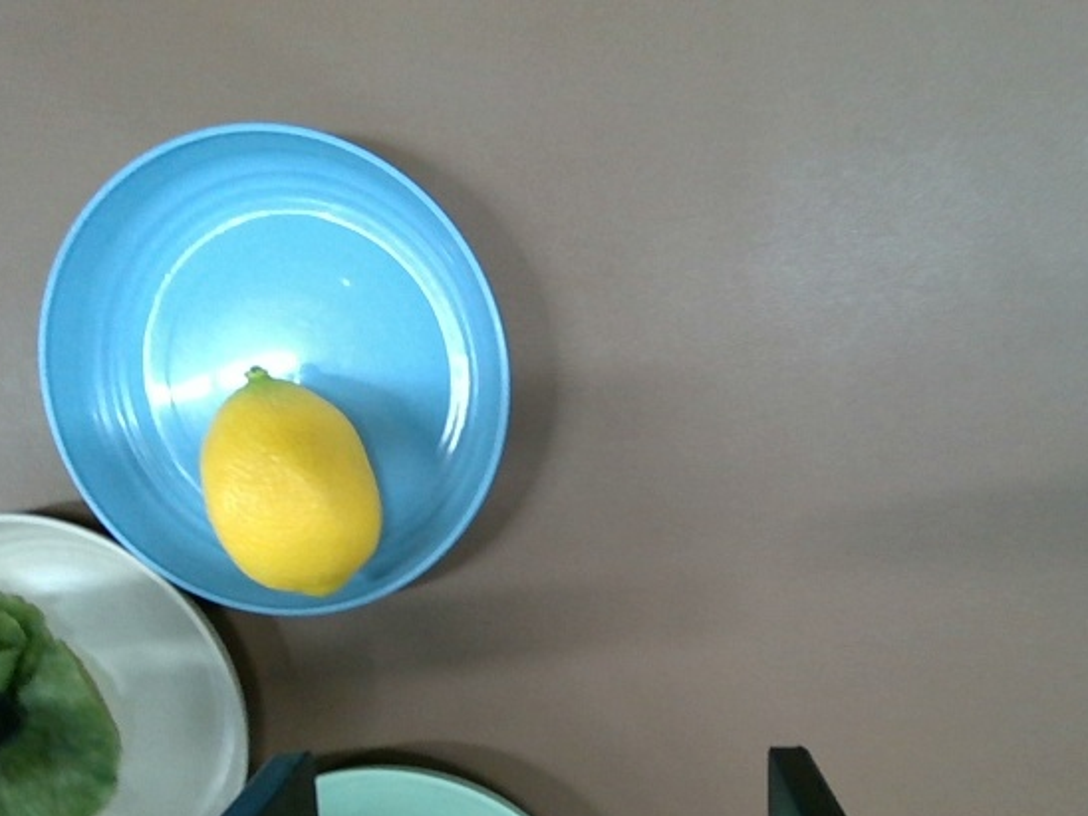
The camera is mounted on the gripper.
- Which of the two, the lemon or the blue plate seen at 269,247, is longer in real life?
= blue plate
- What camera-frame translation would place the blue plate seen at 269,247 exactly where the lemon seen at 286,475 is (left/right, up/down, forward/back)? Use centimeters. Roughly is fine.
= 2 right, 10 down, 4 back
